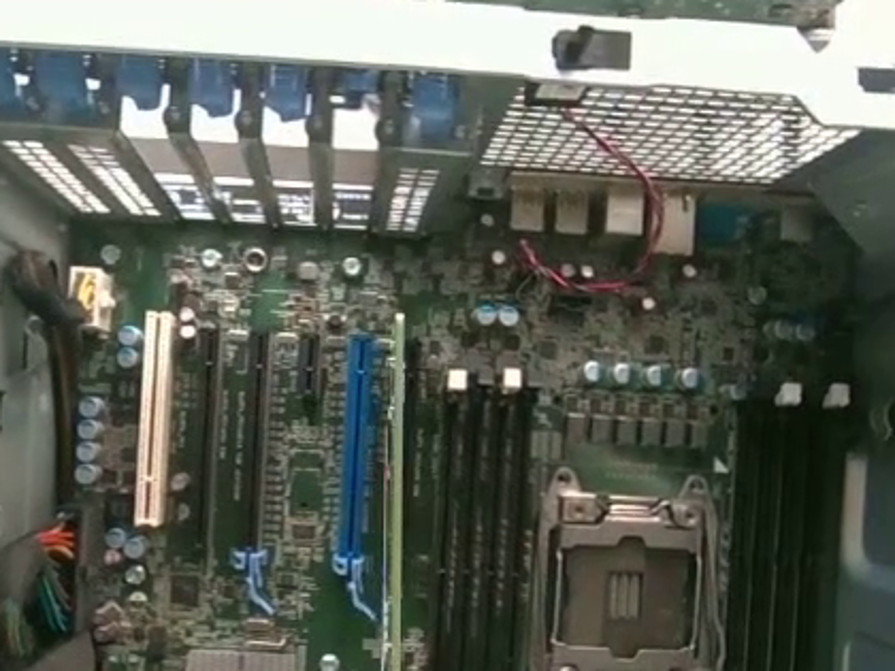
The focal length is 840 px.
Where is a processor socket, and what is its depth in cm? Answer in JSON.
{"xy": [625, 576], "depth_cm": 35.1}
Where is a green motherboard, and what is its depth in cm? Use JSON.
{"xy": [337, 550], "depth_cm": 34.3}
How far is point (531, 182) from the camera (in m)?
0.326
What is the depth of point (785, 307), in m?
0.355
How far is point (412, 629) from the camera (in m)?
0.352
